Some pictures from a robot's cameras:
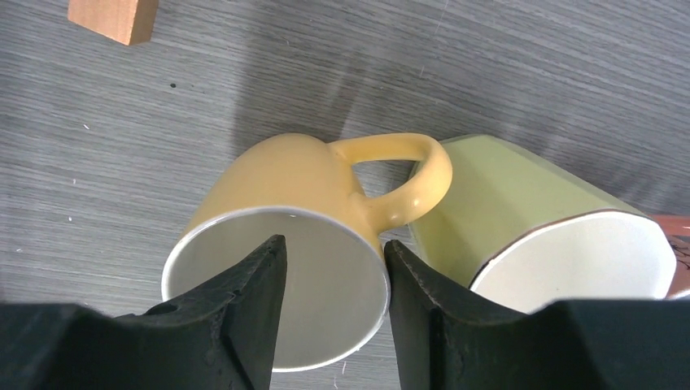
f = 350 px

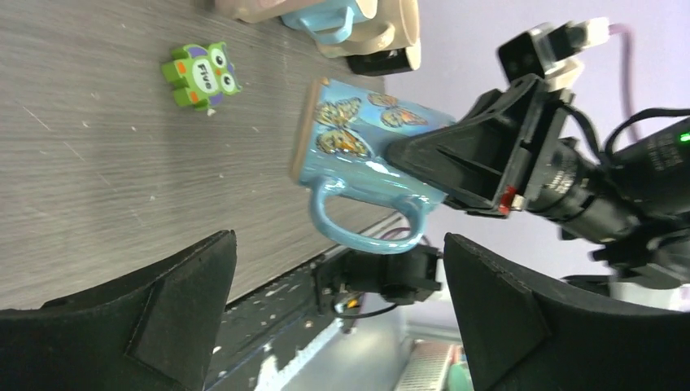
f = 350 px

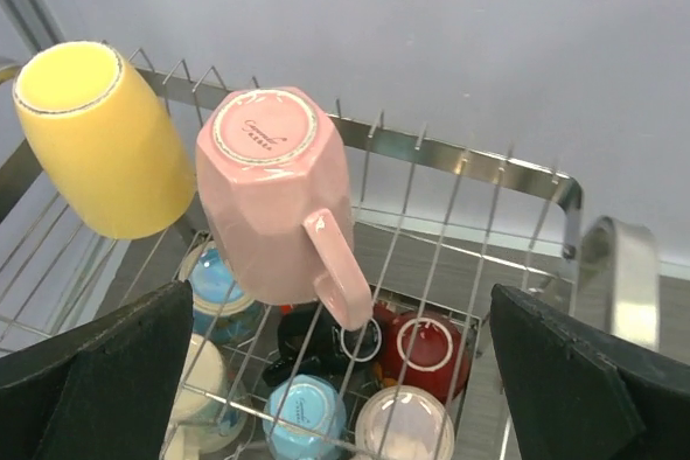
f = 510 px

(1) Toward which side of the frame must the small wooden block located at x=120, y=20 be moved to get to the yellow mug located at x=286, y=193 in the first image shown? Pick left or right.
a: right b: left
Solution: a: right
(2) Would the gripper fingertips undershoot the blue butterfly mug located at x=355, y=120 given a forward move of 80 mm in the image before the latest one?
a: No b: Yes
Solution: b: Yes
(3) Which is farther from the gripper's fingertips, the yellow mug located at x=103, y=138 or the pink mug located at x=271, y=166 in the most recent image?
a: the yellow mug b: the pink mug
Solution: a: the yellow mug
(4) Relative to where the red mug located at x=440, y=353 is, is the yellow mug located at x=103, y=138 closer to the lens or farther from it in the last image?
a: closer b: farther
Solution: a: closer
